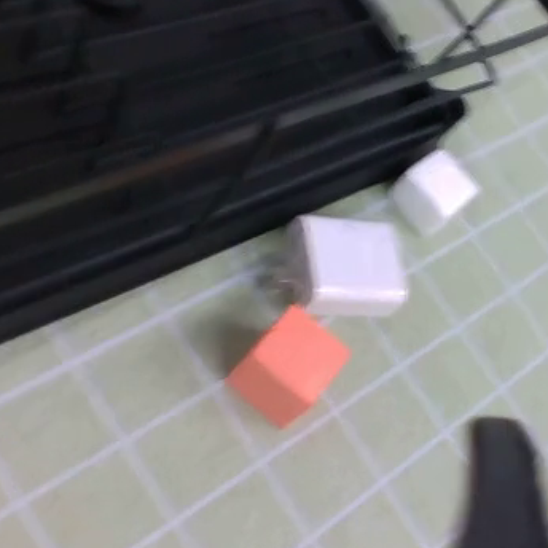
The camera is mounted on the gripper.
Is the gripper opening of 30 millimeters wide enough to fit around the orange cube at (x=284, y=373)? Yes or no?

No

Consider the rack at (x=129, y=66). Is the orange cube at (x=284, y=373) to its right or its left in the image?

right

